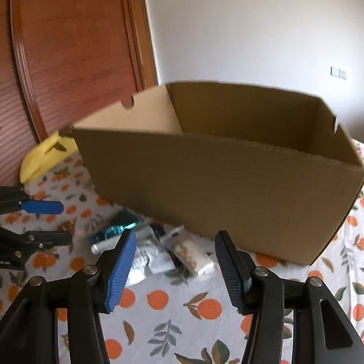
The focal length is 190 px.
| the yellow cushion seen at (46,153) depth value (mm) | 576 |
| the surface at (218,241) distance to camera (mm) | 112 |
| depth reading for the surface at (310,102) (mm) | 245 |
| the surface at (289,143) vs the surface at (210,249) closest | surface at (210,249) |
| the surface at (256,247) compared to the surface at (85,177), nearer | surface at (256,247) |
